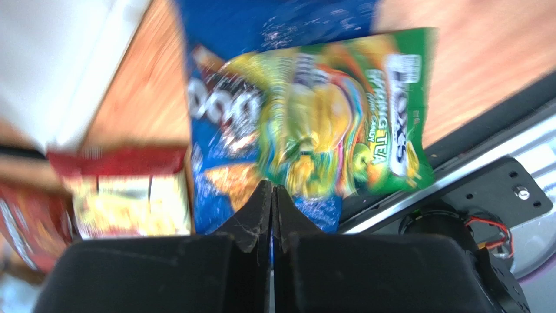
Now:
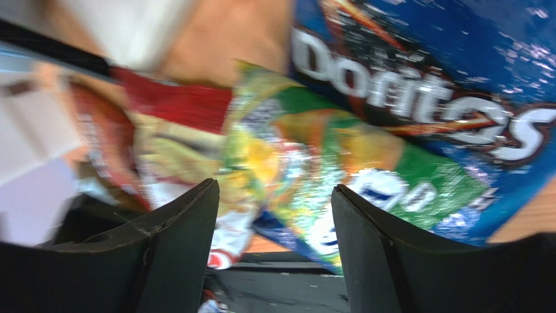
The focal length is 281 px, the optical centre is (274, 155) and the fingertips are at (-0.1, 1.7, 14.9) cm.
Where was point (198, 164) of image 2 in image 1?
[134, 208]
